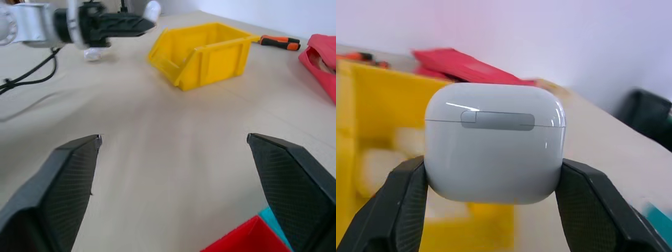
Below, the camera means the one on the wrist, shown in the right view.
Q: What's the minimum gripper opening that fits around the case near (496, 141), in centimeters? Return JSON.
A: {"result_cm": 4.9}
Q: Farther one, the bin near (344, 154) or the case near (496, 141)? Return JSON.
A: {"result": "bin"}
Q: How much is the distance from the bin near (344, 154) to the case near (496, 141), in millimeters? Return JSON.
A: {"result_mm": 103}
